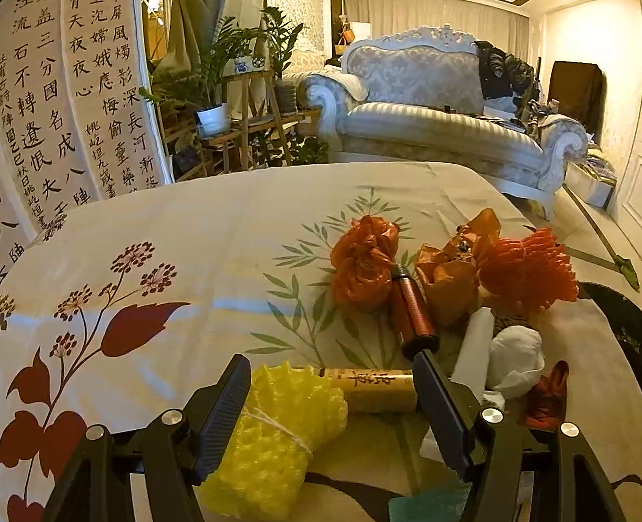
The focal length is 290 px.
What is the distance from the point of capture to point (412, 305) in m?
0.173

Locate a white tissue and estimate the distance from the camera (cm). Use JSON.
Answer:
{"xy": [516, 350], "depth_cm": 12.8}

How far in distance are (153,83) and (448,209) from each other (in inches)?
54.90

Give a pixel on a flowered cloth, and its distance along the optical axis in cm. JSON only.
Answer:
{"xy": [146, 327], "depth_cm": 19.4}

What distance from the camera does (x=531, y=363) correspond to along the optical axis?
122mm

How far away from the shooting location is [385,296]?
181mm

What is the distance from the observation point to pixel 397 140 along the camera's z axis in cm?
162.1

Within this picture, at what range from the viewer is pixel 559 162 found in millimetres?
1279

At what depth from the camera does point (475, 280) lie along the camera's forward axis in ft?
0.541

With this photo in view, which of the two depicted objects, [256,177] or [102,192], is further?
[102,192]

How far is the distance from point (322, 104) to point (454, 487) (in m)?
1.917

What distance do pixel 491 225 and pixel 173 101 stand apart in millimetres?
1394

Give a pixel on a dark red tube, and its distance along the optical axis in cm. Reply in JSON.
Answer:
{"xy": [415, 312], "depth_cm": 16.9}

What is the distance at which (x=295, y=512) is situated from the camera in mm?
100

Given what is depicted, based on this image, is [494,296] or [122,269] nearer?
[494,296]

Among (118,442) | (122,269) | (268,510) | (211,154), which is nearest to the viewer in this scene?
(118,442)

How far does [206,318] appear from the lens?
0.659ft

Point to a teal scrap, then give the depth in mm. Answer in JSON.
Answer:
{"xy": [426, 506], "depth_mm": 94}

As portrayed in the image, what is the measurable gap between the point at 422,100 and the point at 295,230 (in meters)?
2.155

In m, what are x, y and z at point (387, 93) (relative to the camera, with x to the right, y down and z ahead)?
(0.506, -1.318, 1.961)

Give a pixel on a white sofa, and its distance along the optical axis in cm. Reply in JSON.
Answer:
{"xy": [426, 124], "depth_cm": 149.3}

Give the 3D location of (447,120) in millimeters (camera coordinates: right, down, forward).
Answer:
(728, -836, 1443)

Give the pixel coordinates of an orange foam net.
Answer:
(529, 271)
